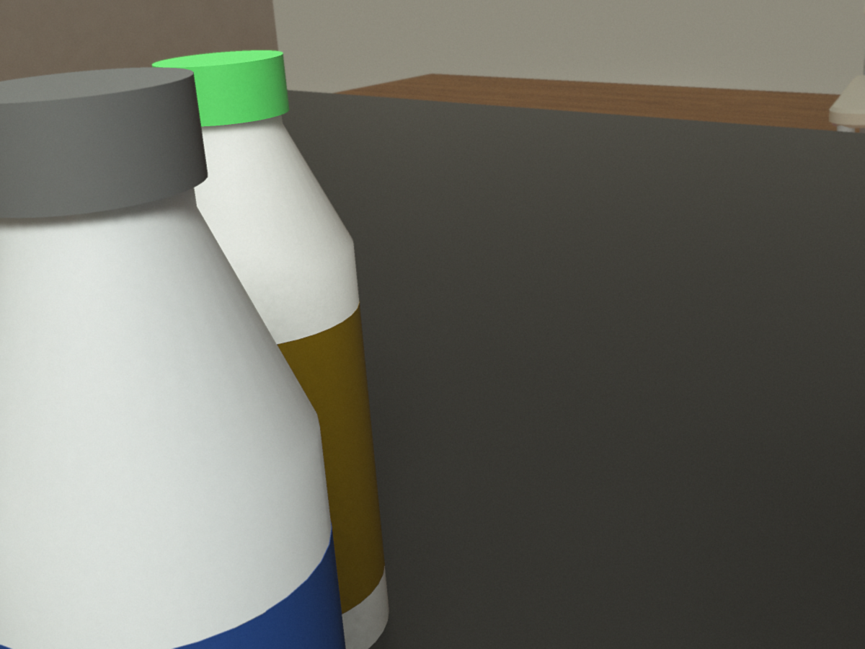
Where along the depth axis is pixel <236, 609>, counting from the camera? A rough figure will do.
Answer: 0.14 m.
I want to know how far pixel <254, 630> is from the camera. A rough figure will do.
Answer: 0.14 m.
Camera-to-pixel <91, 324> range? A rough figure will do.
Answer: 0.13 m.
